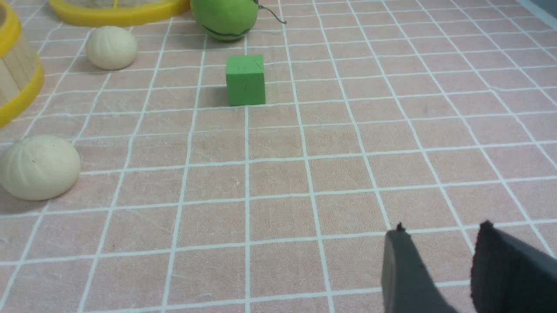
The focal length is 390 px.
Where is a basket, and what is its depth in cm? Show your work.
Location: (88, 13)
Endpoints: (56, 13), (180, 13)
Span in the image = 180 - 56 = 124 px
Real span ≈ 16.1 cm
Depth = focal length * real span / span in the image = 390 * 16.1 / 124 = 50.6 cm
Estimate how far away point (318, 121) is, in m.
0.359
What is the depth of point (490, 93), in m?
0.381
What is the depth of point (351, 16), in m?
0.517
